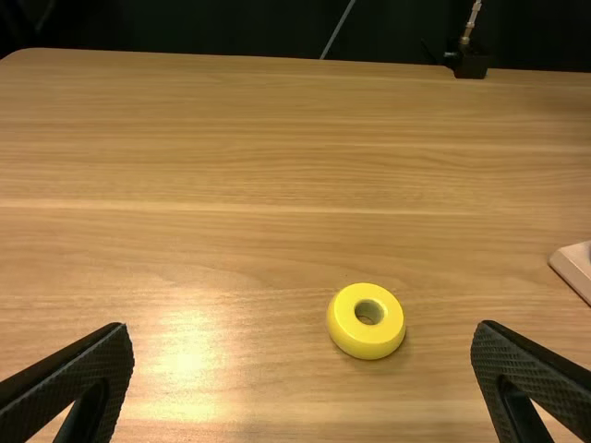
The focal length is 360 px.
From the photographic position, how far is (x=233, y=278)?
25.6cm

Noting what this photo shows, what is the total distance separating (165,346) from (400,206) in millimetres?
219

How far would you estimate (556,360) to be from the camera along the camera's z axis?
2.63 inches

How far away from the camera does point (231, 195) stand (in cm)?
32.1

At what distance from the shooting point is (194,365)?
8.24 inches

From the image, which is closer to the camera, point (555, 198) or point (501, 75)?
point (555, 198)

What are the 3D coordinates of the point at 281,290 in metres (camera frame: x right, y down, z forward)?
(-0.012, 0.049, 0.251)

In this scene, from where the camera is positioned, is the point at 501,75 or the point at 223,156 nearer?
the point at 223,156

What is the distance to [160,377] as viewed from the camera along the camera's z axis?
20.3 centimetres

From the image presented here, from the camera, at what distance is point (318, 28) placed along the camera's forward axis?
22.52 inches

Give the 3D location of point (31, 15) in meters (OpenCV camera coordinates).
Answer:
(-0.417, -0.320, 0.561)

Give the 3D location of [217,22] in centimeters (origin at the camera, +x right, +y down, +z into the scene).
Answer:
(-12.8, -31.2, 56.7)

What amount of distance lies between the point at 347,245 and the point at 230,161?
15.0cm

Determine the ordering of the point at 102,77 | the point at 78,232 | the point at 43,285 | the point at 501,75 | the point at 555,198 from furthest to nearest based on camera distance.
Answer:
the point at 501,75, the point at 102,77, the point at 555,198, the point at 78,232, the point at 43,285

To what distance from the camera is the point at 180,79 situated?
0.49m

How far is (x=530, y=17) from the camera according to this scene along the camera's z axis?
1.920ft

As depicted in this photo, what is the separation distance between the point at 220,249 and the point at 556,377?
0.24 metres

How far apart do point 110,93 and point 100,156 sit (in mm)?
143

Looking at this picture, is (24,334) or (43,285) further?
(43,285)

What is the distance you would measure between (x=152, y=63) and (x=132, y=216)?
333 millimetres

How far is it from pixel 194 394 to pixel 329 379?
76 millimetres

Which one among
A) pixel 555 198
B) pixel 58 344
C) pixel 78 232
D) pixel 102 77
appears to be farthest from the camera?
pixel 102 77

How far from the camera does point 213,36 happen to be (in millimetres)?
578
